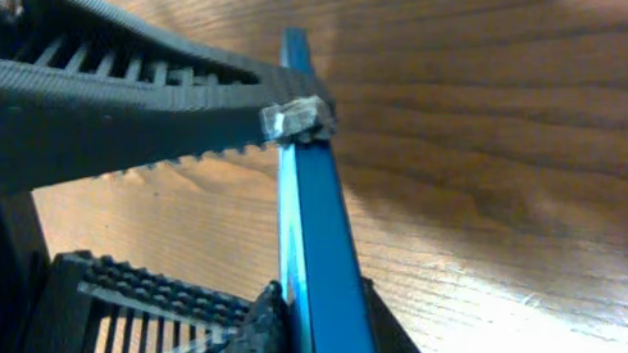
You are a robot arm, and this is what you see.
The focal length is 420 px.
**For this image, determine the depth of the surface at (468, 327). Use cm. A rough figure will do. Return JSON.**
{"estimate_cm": 15}

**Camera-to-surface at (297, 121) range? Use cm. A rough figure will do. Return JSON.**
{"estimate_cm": 8}

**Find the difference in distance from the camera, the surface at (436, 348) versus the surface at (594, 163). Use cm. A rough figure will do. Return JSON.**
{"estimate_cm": 3}

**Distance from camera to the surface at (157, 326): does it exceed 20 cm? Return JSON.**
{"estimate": false}

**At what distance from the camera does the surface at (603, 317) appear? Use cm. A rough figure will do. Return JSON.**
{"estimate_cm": 12}

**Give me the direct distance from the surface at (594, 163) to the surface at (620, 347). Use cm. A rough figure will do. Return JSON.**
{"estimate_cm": 5}

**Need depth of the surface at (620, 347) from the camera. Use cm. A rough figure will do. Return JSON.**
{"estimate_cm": 12}

